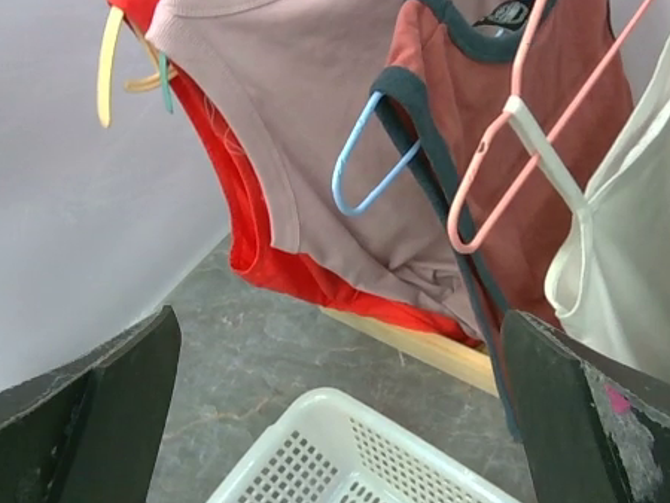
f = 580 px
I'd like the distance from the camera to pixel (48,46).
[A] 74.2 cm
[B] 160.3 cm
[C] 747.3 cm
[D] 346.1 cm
[A] 74.2 cm
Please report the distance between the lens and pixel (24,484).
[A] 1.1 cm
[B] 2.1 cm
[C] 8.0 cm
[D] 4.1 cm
[C] 8.0 cm
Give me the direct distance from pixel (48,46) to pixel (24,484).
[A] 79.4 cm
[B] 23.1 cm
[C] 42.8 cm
[A] 79.4 cm
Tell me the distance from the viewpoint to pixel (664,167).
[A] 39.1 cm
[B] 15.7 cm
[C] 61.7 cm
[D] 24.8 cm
[A] 39.1 cm
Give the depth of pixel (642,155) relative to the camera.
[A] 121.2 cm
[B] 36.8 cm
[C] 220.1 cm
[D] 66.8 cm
[B] 36.8 cm
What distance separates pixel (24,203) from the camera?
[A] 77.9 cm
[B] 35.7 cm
[A] 77.9 cm
